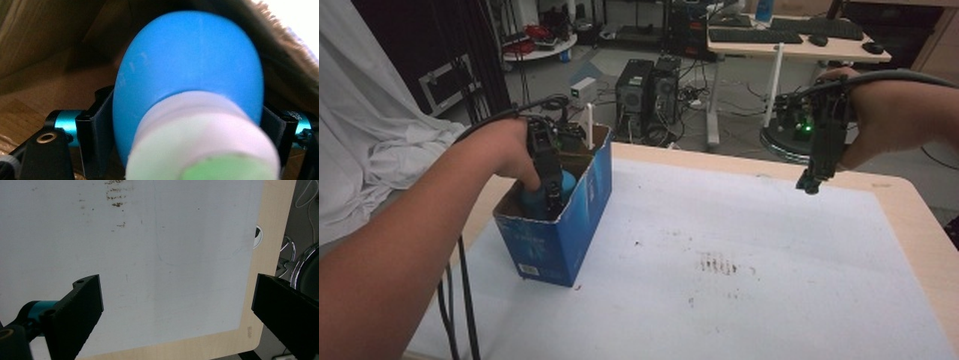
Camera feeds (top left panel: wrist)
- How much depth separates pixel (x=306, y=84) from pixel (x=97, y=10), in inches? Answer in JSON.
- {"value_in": 5.2}
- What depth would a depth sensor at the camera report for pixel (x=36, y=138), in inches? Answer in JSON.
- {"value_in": 2.6}
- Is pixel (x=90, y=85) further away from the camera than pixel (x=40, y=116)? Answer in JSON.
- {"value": true}
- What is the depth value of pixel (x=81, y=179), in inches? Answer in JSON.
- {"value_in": 2.9}
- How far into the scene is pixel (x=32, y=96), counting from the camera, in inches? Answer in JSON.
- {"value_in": 4.0}
